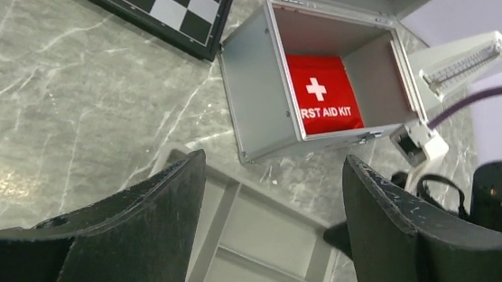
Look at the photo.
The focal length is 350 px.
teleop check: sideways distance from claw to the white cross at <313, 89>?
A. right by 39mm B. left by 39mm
A
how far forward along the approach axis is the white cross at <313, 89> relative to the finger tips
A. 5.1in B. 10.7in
B
